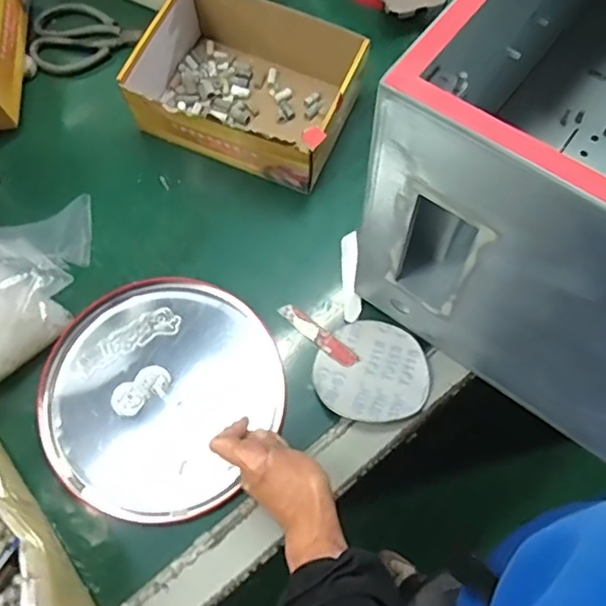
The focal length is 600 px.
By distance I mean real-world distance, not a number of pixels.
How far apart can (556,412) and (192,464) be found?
1.131 feet

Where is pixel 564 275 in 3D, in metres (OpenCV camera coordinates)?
(0.171, -0.018, 0.396)

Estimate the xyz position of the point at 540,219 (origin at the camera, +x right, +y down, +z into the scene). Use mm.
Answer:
(145, -51, 369)

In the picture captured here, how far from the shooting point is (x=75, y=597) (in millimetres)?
512

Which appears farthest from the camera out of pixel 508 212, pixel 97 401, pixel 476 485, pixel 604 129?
pixel 476 485

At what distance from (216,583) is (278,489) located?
0.131 metres

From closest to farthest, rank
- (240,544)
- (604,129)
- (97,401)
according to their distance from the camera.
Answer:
(240,544), (97,401), (604,129)

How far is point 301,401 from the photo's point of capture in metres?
0.618

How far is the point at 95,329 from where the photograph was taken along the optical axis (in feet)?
2.082

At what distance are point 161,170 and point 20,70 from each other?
0.214m

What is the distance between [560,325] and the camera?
1.440ft

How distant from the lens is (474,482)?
119.1 centimetres

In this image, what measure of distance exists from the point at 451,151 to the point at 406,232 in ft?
0.395

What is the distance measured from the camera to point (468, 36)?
595 mm

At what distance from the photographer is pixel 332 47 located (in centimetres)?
69.7

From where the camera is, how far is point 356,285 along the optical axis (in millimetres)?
650

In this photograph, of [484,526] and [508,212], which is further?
[484,526]

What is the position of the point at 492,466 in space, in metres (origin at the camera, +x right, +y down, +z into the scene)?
(0.368, 0.317, 1.180)

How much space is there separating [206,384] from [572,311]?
35.8 cm

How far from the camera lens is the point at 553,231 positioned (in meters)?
0.370

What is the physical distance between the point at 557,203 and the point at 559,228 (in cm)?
2.3

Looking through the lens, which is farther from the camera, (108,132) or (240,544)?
(108,132)

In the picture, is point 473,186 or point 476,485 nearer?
point 473,186
